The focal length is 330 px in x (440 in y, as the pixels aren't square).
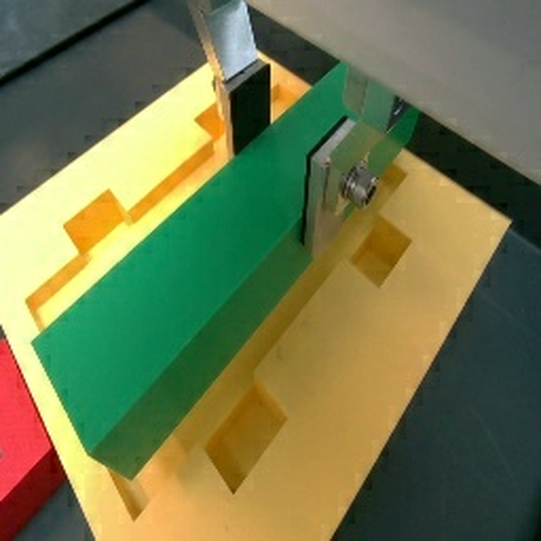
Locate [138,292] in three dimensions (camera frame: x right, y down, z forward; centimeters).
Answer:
(-4.3, 0.6, 11.2)

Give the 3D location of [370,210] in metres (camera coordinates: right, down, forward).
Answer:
(0.067, -0.028, 0.207)

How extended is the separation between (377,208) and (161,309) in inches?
5.88

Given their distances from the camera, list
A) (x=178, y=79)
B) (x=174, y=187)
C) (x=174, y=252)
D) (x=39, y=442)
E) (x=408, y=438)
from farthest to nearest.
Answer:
(x=178, y=79)
(x=174, y=187)
(x=408, y=438)
(x=39, y=442)
(x=174, y=252)

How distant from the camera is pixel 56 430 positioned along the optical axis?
14.7cm

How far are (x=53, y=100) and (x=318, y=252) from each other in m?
0.353

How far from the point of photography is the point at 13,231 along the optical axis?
199 millimetres

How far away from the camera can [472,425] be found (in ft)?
0.629

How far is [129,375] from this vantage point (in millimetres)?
100

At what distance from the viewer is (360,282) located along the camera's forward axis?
0.173 metres

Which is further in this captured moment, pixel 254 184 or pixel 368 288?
pixel 368 288

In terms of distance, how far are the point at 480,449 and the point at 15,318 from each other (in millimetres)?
262

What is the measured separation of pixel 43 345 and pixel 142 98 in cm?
29.0

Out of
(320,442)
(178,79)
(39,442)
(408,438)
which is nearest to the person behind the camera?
(320,442)

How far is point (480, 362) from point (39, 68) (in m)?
0.484

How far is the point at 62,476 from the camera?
7.27 inches

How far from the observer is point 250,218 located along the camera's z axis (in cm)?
12.6

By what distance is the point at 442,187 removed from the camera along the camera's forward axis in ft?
0.655

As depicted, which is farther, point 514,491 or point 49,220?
point 49,220

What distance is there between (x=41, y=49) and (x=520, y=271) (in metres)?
0.505

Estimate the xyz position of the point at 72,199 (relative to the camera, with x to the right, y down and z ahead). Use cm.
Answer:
(-12.2, -3.4, 20.9)

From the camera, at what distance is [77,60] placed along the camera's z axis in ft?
1.252

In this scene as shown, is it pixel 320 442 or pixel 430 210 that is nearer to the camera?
pixel 320 442
